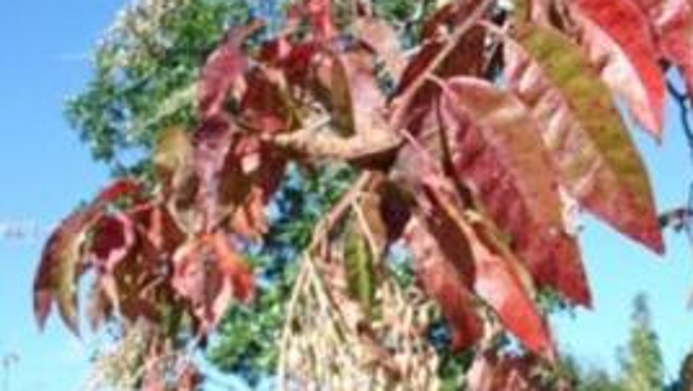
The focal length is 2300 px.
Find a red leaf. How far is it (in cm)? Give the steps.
Location: (513, 179)
Edges: (458, 78), (583, 304)
Size in pixels = √((583 − 458)² + (304 − 78)²) = 258 px
Real size ≈ 10.0 cm
Depth = focal length × real size ÷ size in pixels = 2300 × 10.0 ÷ 258 = 89.1 cm
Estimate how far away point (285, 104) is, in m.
1.21
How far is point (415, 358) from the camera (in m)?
1.00
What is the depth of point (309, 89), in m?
1.22
